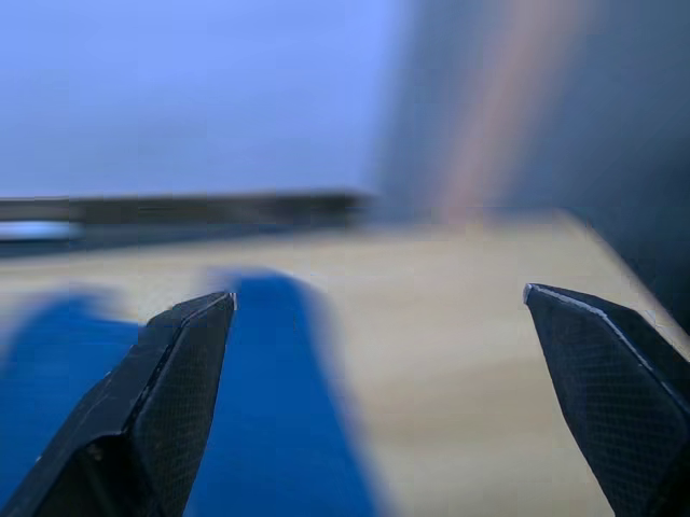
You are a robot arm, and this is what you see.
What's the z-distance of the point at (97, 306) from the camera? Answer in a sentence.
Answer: The depth of the point at (97, 306) is 25.5 cm.
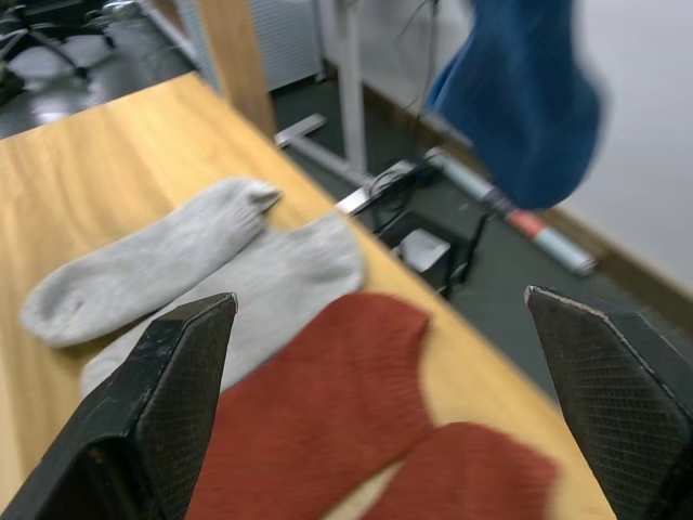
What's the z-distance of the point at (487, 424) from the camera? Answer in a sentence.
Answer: The depth of the point at (487, 424) is 22.7 cm.
